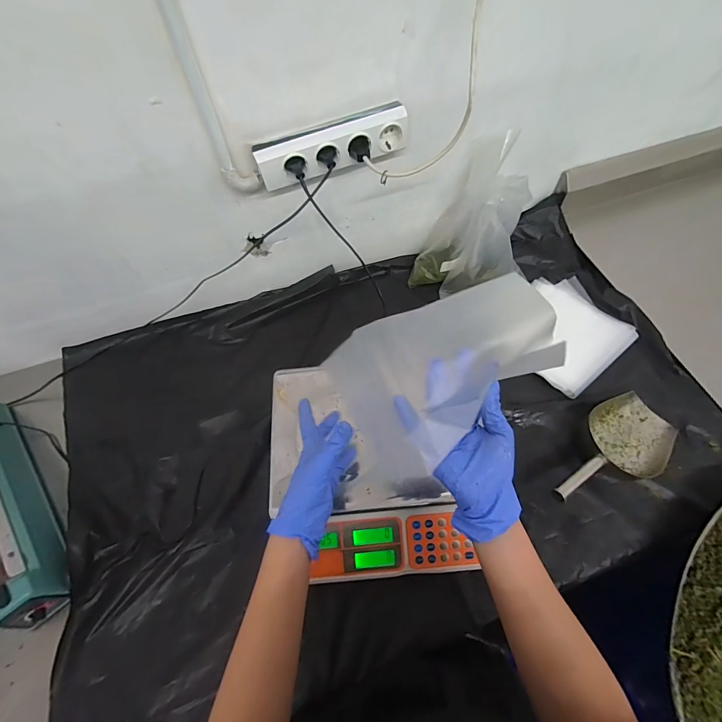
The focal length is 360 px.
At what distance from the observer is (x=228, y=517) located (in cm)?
58.5

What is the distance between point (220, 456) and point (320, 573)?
25.7 cm

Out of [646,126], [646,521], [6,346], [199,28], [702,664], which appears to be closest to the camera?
[199,28]

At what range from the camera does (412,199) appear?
73.9 centimetres

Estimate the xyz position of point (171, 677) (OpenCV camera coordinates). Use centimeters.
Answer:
(-25.6, 42.7, 48.6)

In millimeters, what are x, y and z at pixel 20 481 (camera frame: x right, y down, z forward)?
(-560, 198, 592)

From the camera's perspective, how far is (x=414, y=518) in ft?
1.679

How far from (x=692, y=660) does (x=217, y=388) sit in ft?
2.688

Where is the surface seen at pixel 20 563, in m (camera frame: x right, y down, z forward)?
(-0.467, 0.278, 0.494)

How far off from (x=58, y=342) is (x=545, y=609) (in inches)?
36.07

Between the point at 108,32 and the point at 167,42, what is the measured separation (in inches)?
2.40

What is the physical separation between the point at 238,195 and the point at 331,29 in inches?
10.37

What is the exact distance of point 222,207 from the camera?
0.618 m

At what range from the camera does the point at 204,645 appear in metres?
0.509

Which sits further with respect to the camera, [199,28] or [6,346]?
[6,346]

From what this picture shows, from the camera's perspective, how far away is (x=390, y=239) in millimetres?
785

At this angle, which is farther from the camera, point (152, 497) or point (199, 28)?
point (152, 497)

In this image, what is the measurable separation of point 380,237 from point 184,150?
38.9cm

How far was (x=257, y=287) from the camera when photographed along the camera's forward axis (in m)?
0.795

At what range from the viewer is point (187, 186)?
22.73 inches

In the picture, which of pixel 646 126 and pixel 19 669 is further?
pixel 646 126

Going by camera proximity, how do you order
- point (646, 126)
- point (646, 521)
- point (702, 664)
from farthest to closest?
point (646, 126), point (646, 521), point (702, 664)

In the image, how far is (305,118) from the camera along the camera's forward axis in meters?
0.539
